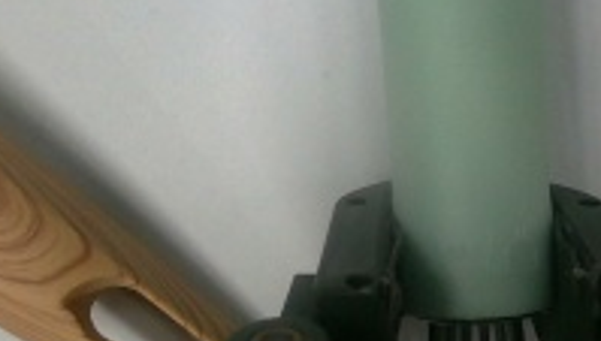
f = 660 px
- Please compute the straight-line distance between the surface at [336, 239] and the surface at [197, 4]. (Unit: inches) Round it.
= 2
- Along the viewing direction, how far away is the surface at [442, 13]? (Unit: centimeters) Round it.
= 8
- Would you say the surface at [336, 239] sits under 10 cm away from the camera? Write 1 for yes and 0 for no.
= 1
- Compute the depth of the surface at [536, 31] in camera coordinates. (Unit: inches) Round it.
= 3
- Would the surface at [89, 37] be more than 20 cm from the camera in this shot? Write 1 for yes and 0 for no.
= 0
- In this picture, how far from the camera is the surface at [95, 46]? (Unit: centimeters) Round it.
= 12
